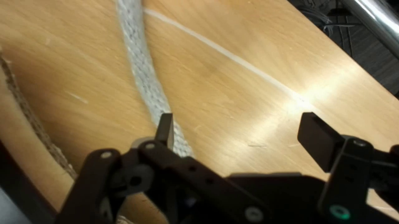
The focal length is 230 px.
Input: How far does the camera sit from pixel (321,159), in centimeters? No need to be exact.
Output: 14
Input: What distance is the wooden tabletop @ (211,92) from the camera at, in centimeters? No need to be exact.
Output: 20
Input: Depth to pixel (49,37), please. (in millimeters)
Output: 166
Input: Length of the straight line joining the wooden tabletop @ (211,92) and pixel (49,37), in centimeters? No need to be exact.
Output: 13
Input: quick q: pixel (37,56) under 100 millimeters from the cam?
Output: no
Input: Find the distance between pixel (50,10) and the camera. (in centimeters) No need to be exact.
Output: 16
